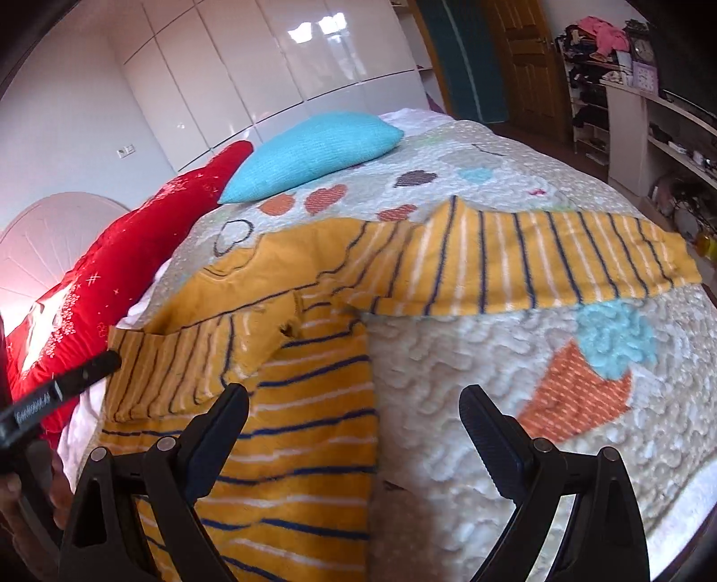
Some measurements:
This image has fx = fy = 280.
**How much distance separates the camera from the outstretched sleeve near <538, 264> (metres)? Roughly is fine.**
About 0.21 m

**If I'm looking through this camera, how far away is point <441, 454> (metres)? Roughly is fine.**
About 0.14 m

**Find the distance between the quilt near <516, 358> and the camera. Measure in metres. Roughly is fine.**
About 0.17 m

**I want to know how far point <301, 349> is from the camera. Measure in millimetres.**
About 234 mm

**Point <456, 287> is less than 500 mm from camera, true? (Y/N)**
Y

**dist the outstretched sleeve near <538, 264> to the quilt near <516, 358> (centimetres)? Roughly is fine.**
About 10 cm

